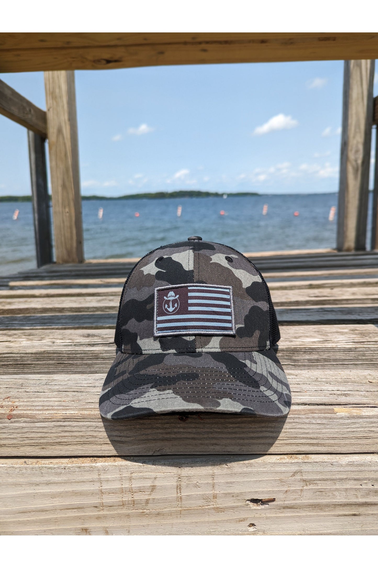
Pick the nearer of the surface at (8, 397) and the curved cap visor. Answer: the curved cap visor
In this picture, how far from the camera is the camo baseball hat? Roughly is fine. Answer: 477 mm
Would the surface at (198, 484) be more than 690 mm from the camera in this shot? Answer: no
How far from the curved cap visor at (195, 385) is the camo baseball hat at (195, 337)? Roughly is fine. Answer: 65 mm
